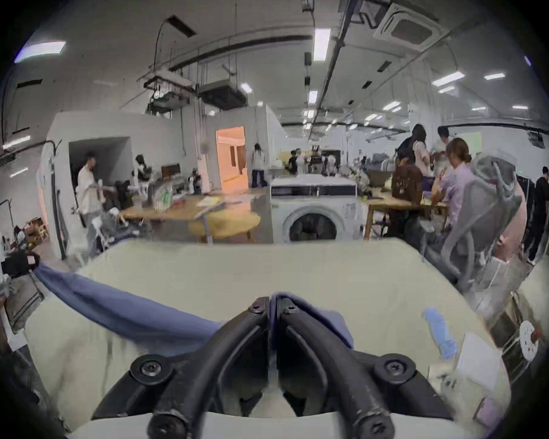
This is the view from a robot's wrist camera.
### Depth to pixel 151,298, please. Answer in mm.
492 millimetres

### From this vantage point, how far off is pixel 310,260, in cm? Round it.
74 centimetres

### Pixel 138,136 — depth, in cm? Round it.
344 centimetres

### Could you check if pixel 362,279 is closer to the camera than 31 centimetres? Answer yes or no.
no

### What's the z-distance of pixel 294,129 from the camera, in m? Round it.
6.73 metres

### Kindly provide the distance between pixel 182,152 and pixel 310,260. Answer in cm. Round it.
613 centimetres

